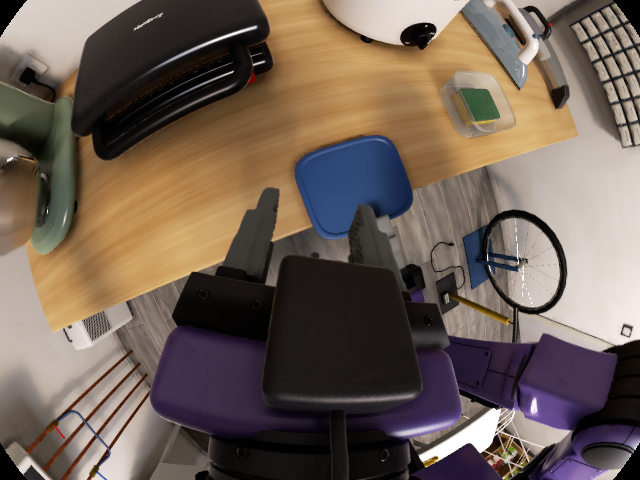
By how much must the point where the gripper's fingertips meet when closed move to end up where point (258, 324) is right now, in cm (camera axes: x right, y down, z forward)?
(-1.5, 4.4, -9.5)

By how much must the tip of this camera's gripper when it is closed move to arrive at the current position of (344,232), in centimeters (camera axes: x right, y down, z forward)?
(3.5, 0.9, 14.6)

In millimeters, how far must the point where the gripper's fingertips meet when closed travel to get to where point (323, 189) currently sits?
147

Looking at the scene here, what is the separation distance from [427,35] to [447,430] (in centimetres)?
289.6

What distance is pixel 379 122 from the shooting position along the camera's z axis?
1.003ft

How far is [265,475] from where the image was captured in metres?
0.028

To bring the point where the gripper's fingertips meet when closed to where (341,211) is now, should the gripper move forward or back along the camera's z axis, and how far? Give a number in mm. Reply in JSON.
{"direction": "forward", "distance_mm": 144}

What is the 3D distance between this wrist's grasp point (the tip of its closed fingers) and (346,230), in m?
0.152

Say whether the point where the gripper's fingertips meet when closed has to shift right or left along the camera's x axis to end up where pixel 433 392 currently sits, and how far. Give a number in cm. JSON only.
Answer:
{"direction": "right", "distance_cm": 3.7}

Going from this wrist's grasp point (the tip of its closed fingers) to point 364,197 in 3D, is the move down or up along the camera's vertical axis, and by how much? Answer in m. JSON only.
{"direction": "up", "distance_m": 0.039}

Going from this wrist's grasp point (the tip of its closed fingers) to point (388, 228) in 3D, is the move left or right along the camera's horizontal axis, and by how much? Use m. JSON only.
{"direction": "right", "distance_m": 0.090}

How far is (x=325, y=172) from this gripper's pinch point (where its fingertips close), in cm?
15.5

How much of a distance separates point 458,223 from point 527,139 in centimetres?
106.2

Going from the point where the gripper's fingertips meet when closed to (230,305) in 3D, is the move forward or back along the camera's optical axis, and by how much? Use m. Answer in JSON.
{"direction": "back", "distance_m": 0.093}

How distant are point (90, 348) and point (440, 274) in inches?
92.25

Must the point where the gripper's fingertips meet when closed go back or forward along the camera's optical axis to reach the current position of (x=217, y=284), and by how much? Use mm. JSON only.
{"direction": "back", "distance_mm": 88}

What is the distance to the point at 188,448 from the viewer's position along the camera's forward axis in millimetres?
1092

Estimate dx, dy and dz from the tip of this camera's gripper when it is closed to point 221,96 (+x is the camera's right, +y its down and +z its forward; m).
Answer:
(-0.103, -0.135, 0.038)

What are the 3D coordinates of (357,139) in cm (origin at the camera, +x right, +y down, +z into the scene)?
(5.2, -14.0, 29.5)

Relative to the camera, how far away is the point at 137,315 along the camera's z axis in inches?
43.58
